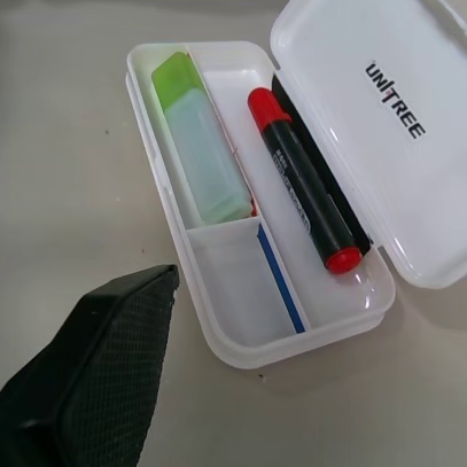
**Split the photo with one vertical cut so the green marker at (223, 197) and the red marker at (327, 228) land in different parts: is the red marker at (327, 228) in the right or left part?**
Right

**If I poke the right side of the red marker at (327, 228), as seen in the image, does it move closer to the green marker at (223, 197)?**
Yes

